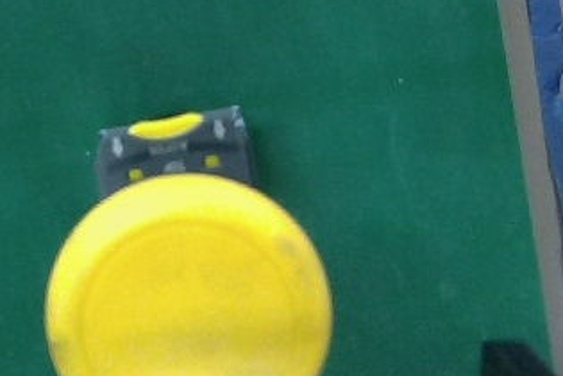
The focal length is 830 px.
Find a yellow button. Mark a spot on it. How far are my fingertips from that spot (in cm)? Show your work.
Where the fingertips would meet: pixel (222, 364), depth ≈ 16.0 cm
Yellow button: pixel (190, 305), depth ≈ 14.3 cm
Forward = object depth - fingertip depth = 14.3 - 16.0 = -1.7 cm
Right of the fingertips ≈ -0.7 cm
Down from the fingertips ≈ -1.6 cm
Distance = √(forward² + right² + down²) = √((-1.7)² + (-0.7)² + (-1.6)²) = 2.4 cm
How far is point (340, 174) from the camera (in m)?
0.182
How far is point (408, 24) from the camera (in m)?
0.177
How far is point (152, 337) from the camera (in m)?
0.143
